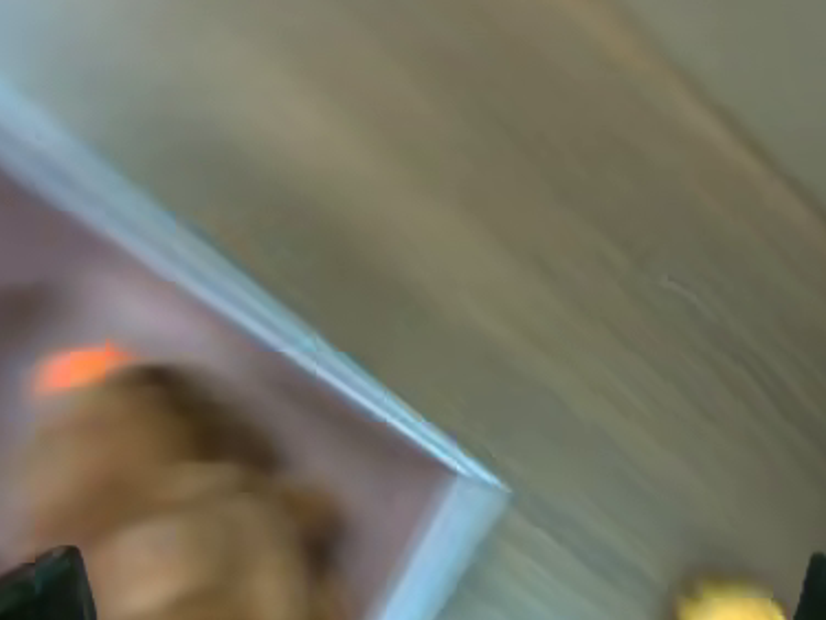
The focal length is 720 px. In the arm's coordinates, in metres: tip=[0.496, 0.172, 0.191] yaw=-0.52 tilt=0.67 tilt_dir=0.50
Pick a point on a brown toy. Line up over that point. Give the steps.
Brown toy: pixel (201, 533)
Spot straight below the gripper: (254, 472)
Offset right in the picture ≈ -0.024 m
Offset up in the picture ≈ -0.010 m
Picture right, in the arm's axes = (cos(yaw), sin(yaw)) = (cos(-0.52), sin(-0.52)) = (0.868, -0.497)
Picture up, in the arm's axes = (-sin(yaw), cos(yaw)) = (0.497, 0.868)
Move = offset right · picture right + offset up · picture up = -0.024 · (0.868, -0.497) + (-0.010) · (0.497, 0.868) = (-0.026, 0.003) m
Goal = tip + move = (0.496, 0.172) + (-0.026, 0.003) = (0.470, 0.175) m
Length of the move = √((-0.026)² + 0.003²) = 0.026 m
Lined up before the move (within 0.02 m)? 0.026 ≥ 0.02, so no
